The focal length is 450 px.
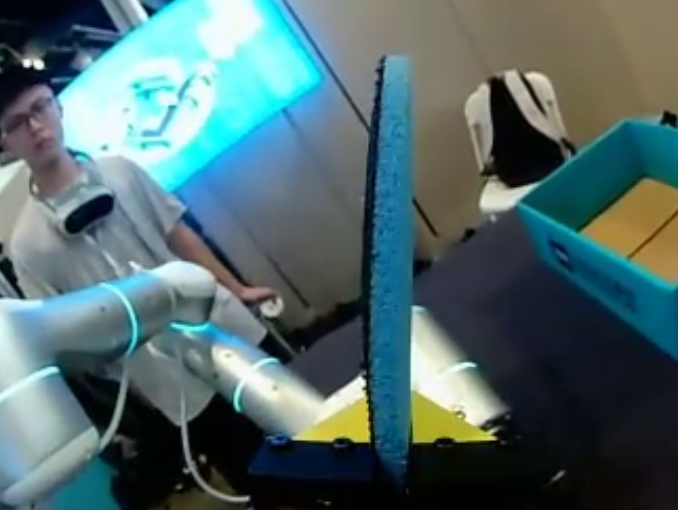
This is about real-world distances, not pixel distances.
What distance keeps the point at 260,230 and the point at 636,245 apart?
177.6 cm

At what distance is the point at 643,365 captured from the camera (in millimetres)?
475

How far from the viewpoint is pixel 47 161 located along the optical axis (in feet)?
3.110

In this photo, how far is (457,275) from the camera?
0.902 m

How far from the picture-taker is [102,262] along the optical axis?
39.17 inches

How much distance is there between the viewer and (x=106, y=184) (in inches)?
41.35

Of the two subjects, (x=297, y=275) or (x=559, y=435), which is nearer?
(x=559, y=435)

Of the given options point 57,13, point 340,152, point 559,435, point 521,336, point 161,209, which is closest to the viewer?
point 559,435

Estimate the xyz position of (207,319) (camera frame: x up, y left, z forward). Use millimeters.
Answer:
(-108, 221, 716)

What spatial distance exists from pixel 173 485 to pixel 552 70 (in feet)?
9.989

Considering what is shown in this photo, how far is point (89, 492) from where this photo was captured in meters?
2.022

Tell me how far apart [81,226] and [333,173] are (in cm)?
129.4

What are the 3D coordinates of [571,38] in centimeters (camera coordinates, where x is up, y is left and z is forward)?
(109.0, -114.8, 181.8)

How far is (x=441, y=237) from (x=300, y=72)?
3.591ft

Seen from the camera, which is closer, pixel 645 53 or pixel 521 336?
pixel 521 336

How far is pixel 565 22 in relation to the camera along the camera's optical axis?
1780 millimetres

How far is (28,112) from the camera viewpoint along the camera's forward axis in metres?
0.851

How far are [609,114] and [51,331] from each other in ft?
8.342

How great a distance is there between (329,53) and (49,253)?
4.652 feet

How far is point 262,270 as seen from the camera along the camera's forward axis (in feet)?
7.420

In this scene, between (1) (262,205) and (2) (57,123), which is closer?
(2) (57,123)

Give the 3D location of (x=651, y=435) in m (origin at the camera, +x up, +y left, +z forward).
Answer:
(-0.223, -0.360, 0.398)

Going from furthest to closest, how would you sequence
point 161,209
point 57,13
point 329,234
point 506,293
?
point 57,13
point 329,234
point 161,209
point 506,293
